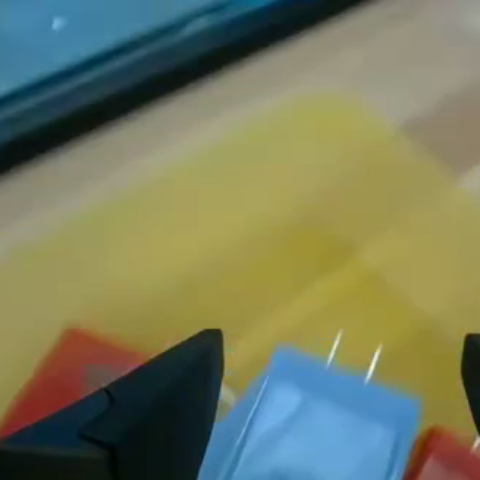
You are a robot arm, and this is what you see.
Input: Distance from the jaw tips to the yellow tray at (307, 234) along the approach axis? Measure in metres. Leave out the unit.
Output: 0.124
